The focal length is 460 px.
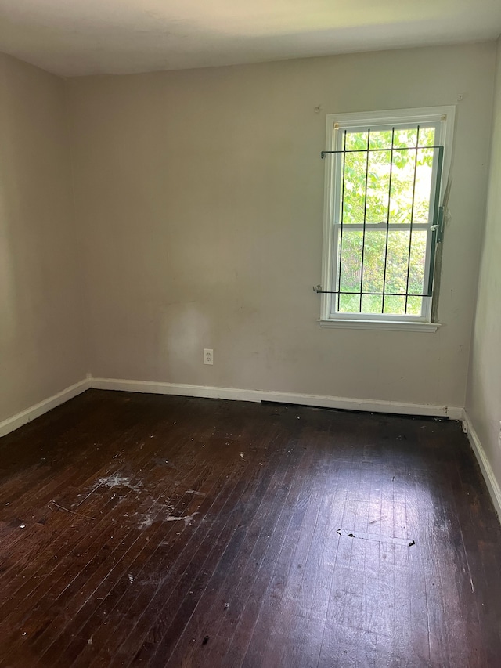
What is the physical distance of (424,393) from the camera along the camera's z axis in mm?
3264

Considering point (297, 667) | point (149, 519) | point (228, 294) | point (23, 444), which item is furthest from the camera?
point (228, 294)

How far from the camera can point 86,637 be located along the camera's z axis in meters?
1.54

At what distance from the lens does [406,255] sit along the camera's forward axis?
10.3 ft

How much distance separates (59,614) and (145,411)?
1876 mm

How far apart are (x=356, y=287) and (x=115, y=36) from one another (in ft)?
7.17

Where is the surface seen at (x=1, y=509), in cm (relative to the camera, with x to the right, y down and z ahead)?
(-123, 86, 224)

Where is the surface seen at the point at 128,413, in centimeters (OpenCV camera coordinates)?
(-91, 60, 342)

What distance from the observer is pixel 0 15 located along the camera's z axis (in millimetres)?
2377

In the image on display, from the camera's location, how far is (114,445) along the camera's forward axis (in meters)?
2.92

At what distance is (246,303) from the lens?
11.4 ft

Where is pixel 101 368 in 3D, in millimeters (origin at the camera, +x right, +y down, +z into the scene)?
(-1287, 297, 3928)

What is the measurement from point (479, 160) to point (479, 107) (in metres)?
0.31

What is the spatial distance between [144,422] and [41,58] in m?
2.55

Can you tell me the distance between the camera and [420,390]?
10.7 ft

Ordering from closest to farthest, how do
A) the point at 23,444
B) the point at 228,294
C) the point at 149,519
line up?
the point at 149,519 < the point at 23,444 < the point at 228,294

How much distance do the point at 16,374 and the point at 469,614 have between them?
296 centimetres

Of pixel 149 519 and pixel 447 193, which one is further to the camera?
pixel 447 193

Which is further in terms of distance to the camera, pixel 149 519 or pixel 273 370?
pixel 273 370

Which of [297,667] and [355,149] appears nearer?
[297,667]

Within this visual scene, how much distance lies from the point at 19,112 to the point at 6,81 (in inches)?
7.4

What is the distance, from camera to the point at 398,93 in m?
2.93

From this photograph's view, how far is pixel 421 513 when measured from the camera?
7.18ft
